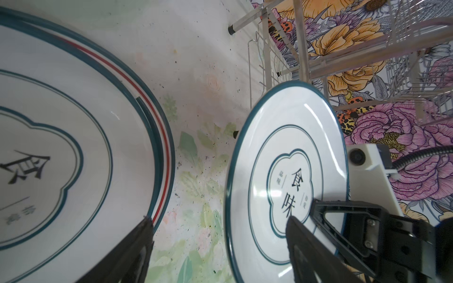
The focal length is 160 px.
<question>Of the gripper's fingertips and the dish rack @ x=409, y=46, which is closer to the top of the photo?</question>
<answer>The dish rack @ x=409, y=46 is nearer the top of the photo than the gripper's fingertips.</answer>
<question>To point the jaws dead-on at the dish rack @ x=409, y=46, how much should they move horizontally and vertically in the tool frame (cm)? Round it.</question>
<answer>The alignment correction needed for the dish rack @ x=409, y=46 in the end effector's frame is 22 centimetres right and 9 centimetres up.</answer>
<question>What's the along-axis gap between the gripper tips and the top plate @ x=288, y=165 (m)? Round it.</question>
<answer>0.06 metres or so.</answer>
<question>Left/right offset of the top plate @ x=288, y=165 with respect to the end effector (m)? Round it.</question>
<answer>0.06 metres right to line up with the top plate @ x=288, y=165.</answer>
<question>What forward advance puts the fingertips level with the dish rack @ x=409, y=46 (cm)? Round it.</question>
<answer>The dish rack @ x=409, y=46: 15 centimetres.</answer>
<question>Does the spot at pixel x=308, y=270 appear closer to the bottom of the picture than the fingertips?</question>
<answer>Yes.</answer>
